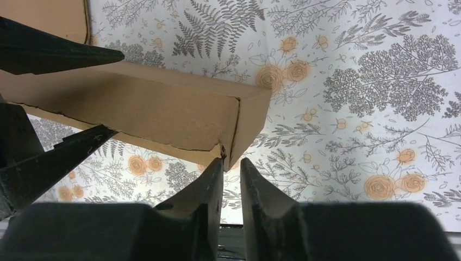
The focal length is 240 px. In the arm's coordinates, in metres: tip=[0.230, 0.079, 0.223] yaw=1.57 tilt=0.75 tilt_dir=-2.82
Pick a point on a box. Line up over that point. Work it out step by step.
Box: at (191, 116)
Spot straight below the gripper: (274, 120)
Offset right in the image ~ -0.034 m
Offset up in the image ~ 0.026 m
Image right, in the arm's axes = (cos(yaw), sin(yaw)) = (cos(1.57), sin(1.57)) = (0.001, 1.000)
Image up, in the arm's axes = (-sin(yaw), cos(yaw)) = (-1.000, 0.001)
Move = offset right * image right + offset up * image up = -0.034 * (0.001, 1.000) + 0.026 * (-1.000, 0.001) = (-0.026, -0.034) m
Goal = tip + move = (0.230, 0.079) + (-0.026, -0.034) = (0.204, 0.045) m
Length of the move = sqrt((-0.026)**2 + (-0.034)**2) = 0.043 m
Lined up before the move (within 0.02 m)? 0.043 >= 0.02, so no
